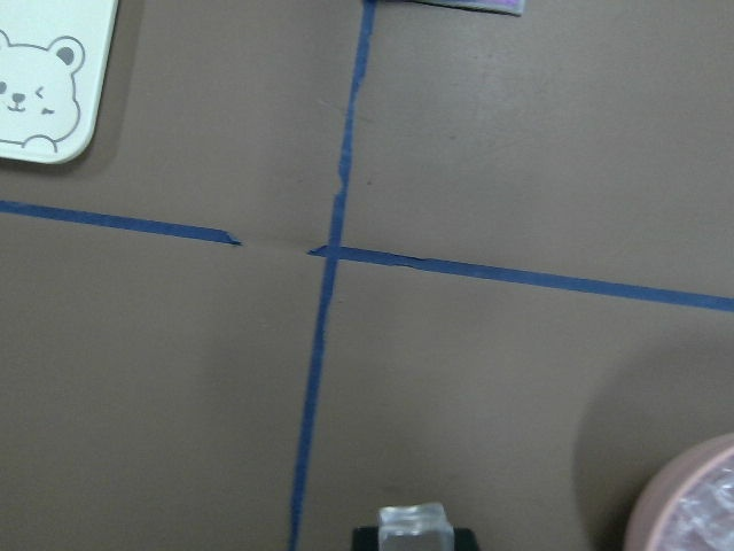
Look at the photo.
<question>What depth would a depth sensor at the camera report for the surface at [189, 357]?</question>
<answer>41.5 centimeters</answer>
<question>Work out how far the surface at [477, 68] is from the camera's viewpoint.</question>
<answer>41.8 centimeters</answer>
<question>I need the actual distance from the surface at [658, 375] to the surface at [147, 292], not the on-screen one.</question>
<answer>39.5 centimeters</answer>
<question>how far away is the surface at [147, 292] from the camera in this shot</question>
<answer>42.1 centimeters</answer>
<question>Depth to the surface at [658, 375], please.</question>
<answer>39.0 centimeters</answer>
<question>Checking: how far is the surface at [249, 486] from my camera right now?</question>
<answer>40.3 centimeters</answer>
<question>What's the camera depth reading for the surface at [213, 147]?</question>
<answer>42.7 centimeters</answer>
